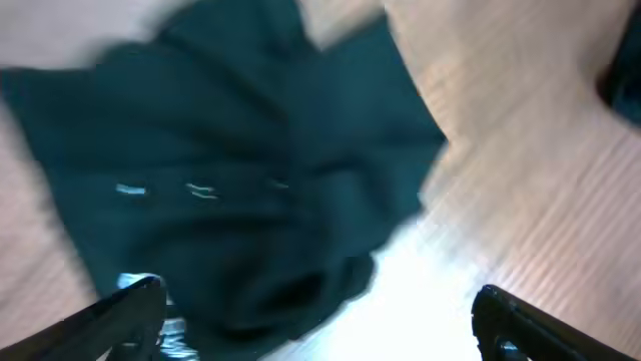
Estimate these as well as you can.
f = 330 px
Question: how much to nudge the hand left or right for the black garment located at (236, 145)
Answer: Just about 6.2 centimeters left.

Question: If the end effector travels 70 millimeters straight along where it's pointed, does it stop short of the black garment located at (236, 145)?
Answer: yes

